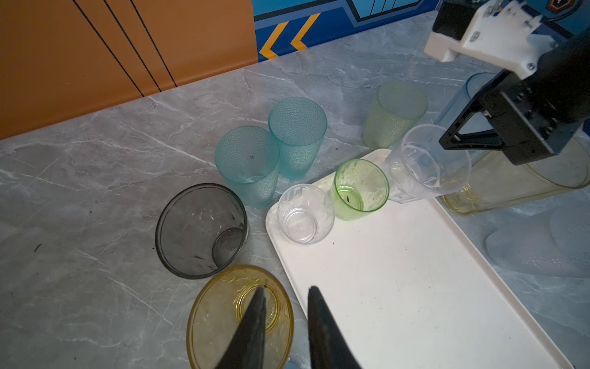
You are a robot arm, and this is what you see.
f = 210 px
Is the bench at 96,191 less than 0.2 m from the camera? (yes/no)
No.

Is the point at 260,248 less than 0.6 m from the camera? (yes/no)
Yes.

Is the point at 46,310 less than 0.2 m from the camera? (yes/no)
No.

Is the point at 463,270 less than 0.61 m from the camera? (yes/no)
Yes.

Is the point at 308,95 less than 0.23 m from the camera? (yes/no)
No.

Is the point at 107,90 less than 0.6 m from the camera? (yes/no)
Yes.

